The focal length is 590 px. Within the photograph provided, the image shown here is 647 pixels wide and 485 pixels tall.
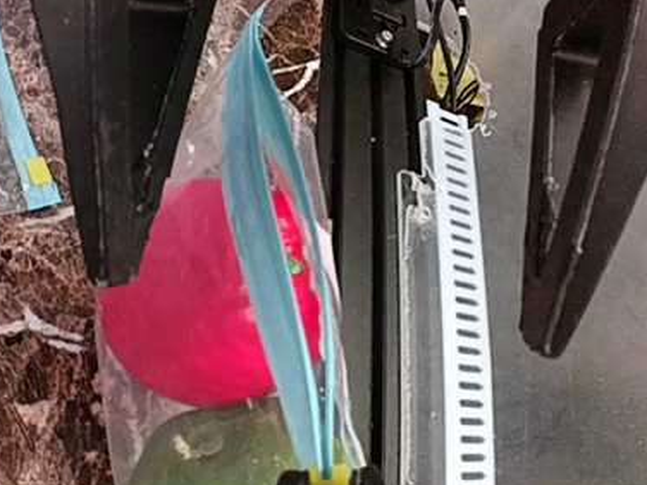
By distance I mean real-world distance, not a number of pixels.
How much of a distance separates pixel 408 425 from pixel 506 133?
10.19 inches

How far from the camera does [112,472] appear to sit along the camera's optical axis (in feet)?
0.762

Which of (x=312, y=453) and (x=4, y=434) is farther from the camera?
(x=4, y=434)

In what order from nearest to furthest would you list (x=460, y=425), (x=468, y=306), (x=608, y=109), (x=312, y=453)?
(x=608, y=109)
(x=312, y=453)
(x=460, y=425)
(x=468, y=306)

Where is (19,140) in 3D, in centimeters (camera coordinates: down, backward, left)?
(-4.8, -26.1, 15.0)

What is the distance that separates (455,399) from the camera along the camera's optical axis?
33.1 centimetres

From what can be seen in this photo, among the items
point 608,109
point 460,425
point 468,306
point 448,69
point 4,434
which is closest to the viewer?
point 608,109

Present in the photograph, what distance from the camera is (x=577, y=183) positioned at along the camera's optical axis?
85 mm

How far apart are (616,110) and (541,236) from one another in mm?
34

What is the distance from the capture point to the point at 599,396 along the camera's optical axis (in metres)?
0.393

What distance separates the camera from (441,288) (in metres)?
0.358

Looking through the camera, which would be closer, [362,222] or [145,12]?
[145,12]

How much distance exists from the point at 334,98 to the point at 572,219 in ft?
1.035

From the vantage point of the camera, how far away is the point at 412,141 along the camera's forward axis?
40.1 cm

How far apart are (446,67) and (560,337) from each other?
39.5cm

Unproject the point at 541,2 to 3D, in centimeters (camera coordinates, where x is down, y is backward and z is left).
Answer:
(-26.7, -59.8, -24.9)

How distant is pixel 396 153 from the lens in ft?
1.265

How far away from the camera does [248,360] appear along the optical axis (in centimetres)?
16.3

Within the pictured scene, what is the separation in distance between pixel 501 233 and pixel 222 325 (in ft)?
0.950

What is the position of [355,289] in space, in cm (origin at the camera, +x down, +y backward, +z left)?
(2.6, -32.9, -1.8)

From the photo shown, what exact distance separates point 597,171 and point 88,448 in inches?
9.04

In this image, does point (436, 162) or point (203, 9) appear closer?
point (203, 9)

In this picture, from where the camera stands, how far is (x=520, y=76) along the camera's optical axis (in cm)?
50.3
